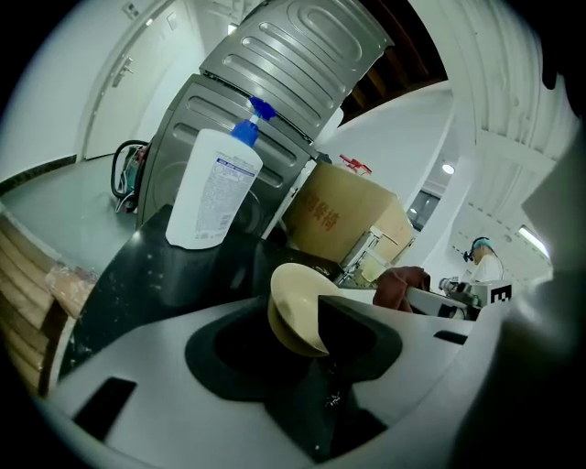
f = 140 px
(1) I want to know how far the surface at (x=323, y=228) is from the white pump bottle seen at (x=215, y=188).
Solution: About 53.4 centimetres.
(2) Please identify which of the surface at (x=383, y=296) and the surface at (x=253, y=247) is nearest the camera.
Solution: The surface at (x=383, y=296).
(3) Could you estimate how far the surface at (x=343, y=220) is from the camera?
Solution: About 54.7 centimetres.
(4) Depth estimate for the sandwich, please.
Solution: I don't see a sandwich.
